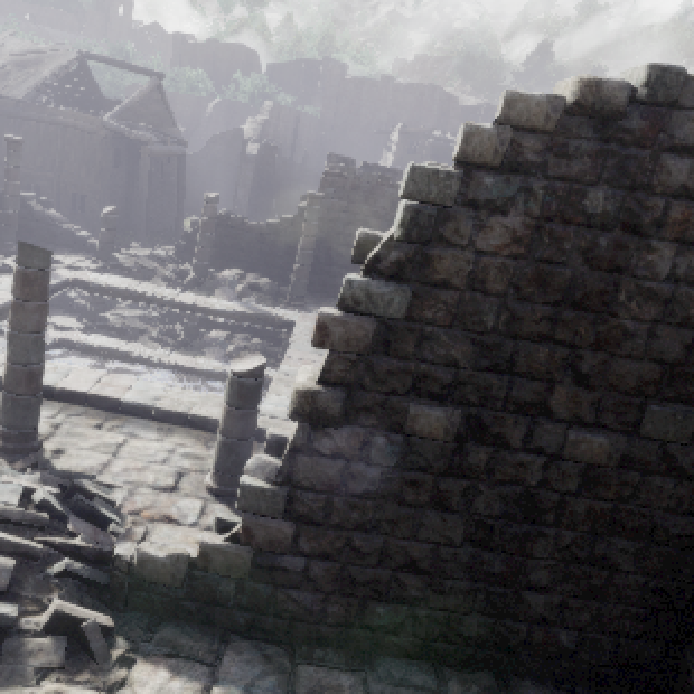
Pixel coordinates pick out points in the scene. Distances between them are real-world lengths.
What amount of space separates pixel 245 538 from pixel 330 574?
3.51ft

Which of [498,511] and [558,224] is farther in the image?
[498,511]

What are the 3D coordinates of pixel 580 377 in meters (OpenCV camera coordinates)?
(2.45, 0.30, 7.68)

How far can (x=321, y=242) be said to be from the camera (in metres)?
27.0

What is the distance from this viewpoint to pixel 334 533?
322 inches

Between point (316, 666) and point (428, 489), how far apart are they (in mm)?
2395

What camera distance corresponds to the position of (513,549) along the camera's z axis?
828 cm

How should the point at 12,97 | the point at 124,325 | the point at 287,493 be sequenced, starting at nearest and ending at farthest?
the point at 287,493, the point at 124,325, the point at 12,97

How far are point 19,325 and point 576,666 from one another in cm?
888

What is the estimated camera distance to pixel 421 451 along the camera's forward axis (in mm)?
7949

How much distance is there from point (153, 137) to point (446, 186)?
3082cm

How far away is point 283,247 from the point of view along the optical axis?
2698cm

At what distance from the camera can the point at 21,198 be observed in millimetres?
26446

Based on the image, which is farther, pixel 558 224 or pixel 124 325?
pixel 124 325

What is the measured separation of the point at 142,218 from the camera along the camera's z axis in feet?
110

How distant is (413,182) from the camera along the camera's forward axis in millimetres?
7131

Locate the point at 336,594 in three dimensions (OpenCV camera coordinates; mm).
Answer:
(-140, 2839, 8401)

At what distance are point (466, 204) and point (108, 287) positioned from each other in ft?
55.1

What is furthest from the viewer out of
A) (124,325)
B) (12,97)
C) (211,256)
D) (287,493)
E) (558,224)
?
(12,97)

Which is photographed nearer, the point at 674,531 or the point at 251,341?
the point at 674,531

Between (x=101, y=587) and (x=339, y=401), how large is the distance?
3692mm

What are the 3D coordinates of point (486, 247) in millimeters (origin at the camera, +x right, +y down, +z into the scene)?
(1402, -1028, 7304)

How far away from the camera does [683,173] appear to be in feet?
23.1
